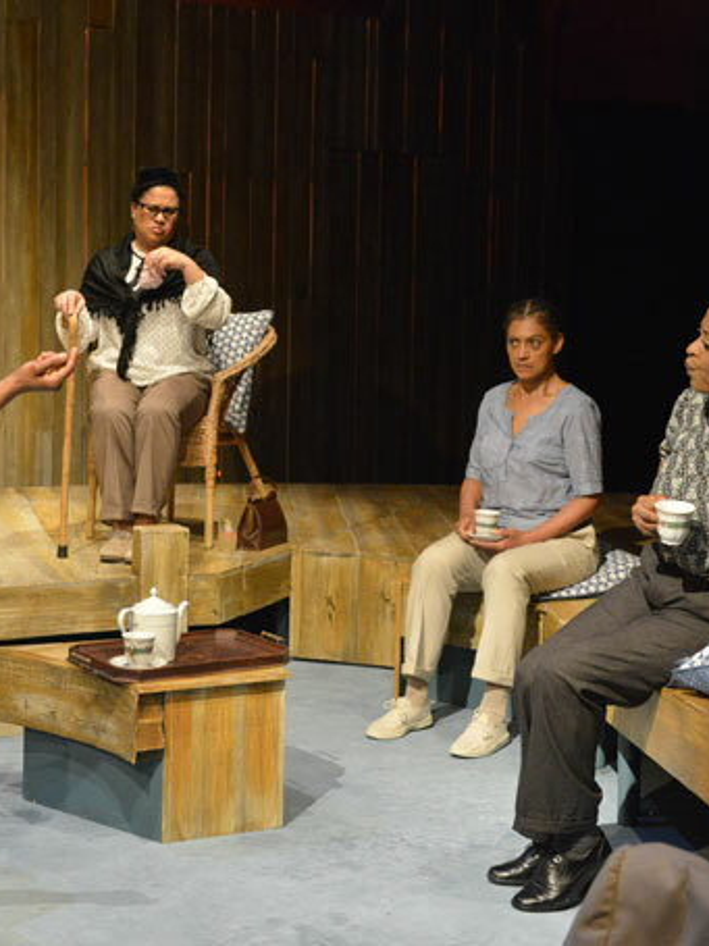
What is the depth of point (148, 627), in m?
3.53
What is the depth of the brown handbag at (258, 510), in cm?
525.4
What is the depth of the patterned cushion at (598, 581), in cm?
443.8
